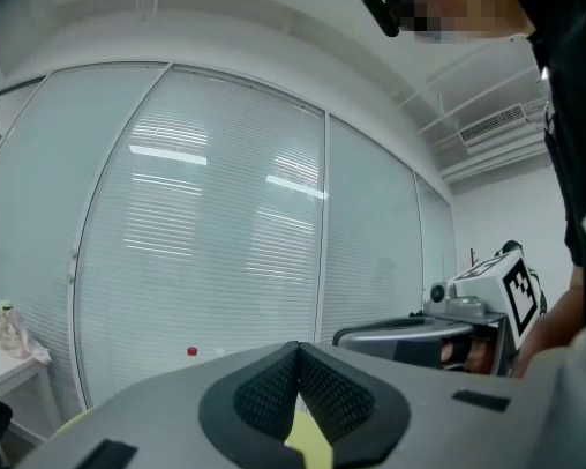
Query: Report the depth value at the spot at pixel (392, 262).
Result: 110.1 centimetres
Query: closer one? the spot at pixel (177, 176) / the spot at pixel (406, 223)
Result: the spot at pixel (177, 176)
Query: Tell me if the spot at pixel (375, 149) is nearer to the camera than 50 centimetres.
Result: no
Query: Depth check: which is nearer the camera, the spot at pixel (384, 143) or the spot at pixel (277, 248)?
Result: the spot at pixel (277, 248)
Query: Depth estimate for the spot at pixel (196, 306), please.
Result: 60.5 centimetres
